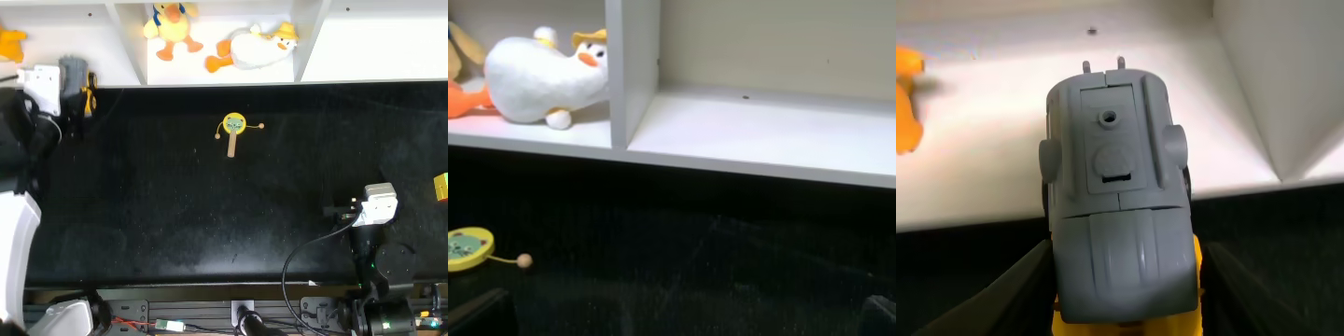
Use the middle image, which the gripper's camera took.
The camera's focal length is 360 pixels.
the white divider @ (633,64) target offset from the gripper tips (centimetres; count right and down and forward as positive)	-5, -2, +25
